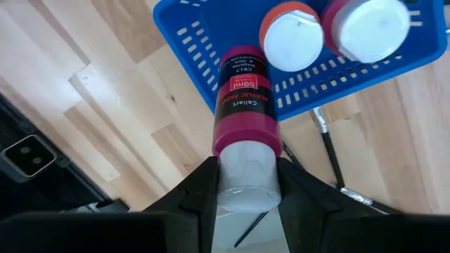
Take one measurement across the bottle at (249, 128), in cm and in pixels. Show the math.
Physical size ≈ 3.1 cm
Edges: (214, 128), (279, 128)
Size in pixels = 279 - 214 = 65 px
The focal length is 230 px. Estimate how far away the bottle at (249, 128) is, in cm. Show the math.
Depth = focal length · physical size / size in pixels = 230 · 3.1 / 65 = 11.0 cm
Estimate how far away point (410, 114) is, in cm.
21.5
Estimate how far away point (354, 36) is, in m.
0.100
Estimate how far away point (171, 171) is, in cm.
30.7
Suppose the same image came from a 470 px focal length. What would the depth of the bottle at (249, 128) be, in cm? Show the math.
Depth = focal length · physical size / size in pixels = 470 · 3.1 / 65 = 22.4 cm
